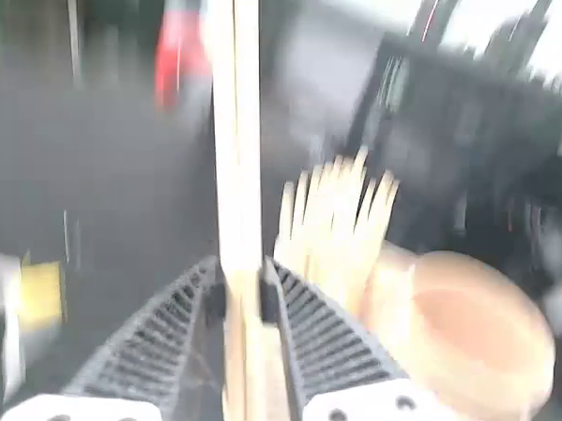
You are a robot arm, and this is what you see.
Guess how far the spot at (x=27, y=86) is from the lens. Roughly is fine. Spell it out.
Fifty-three centimetres.

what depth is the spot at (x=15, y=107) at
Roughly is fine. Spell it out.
Forty-nine centimetres.

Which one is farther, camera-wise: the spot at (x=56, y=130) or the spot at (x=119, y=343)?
The spot at (x=56, y=130).

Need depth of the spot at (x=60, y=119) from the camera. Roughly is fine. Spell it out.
Forty-nine centimetres.

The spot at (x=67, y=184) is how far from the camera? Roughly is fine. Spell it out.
Forty-two centimetres.

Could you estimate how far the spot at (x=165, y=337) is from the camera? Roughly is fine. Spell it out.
Nine centimetres.

